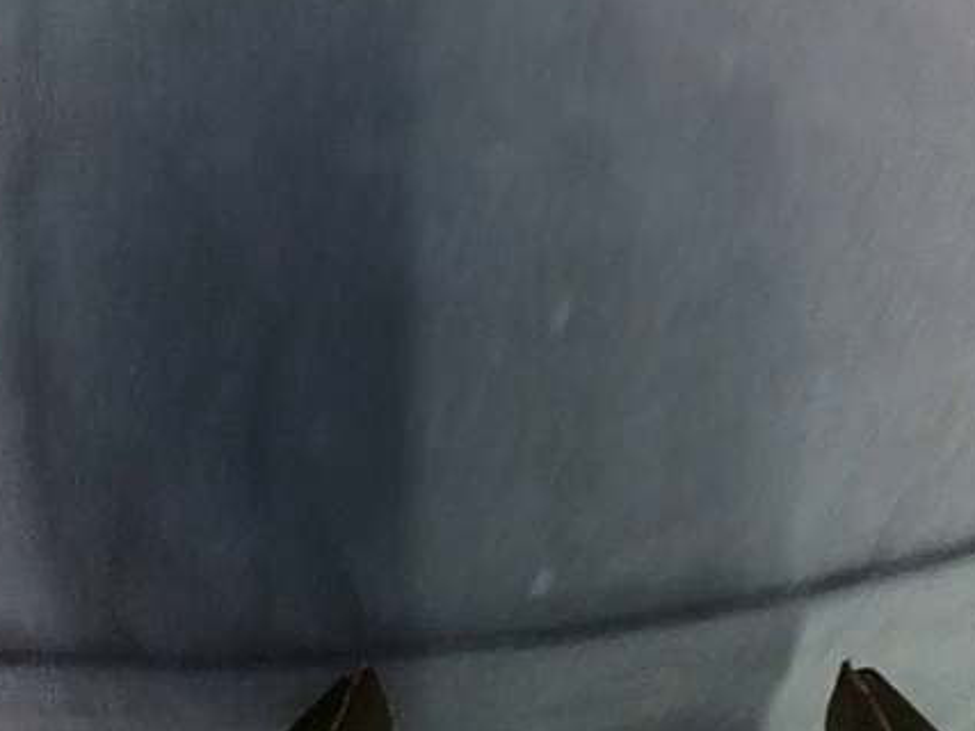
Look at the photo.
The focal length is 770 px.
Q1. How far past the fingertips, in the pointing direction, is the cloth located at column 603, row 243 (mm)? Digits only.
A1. 32

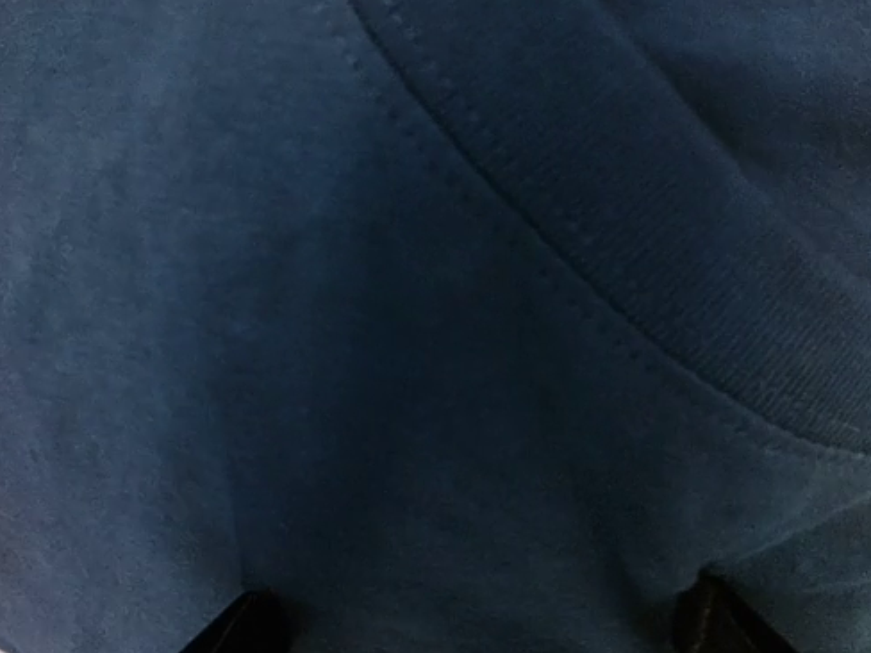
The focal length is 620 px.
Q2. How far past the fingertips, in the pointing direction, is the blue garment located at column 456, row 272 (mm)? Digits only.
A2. 11

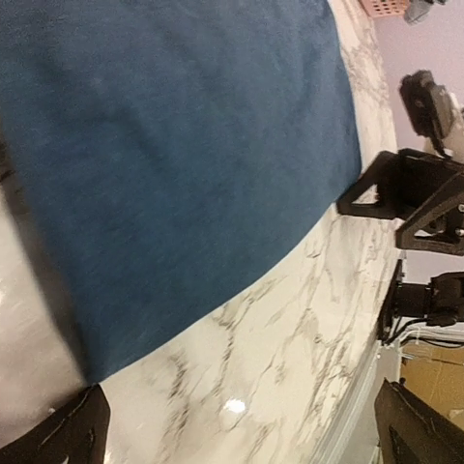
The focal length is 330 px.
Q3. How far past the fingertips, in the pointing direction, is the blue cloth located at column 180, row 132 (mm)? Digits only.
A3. 56

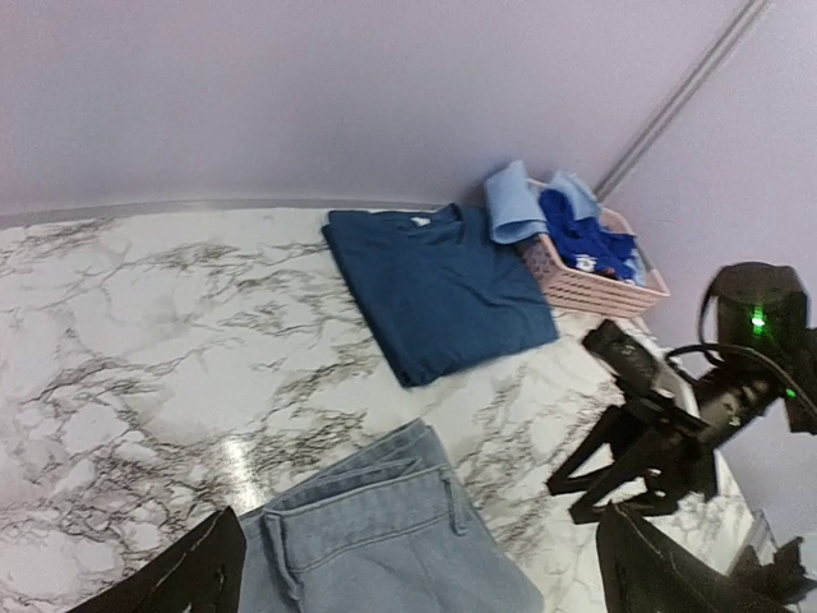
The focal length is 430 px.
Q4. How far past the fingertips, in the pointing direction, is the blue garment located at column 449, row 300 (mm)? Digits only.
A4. 403

